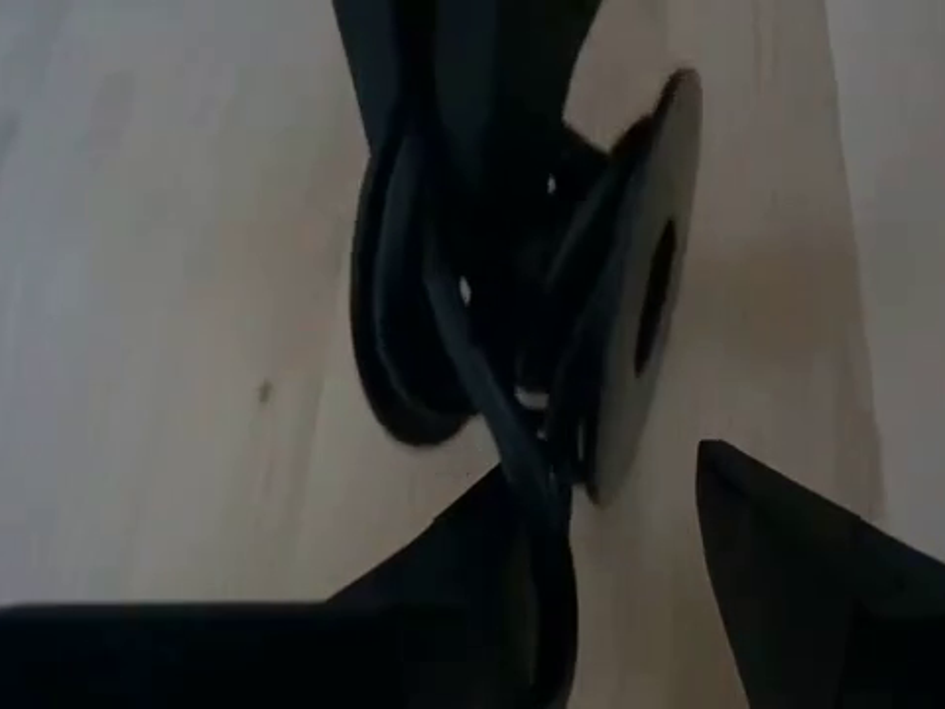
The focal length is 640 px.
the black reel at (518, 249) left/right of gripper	Left
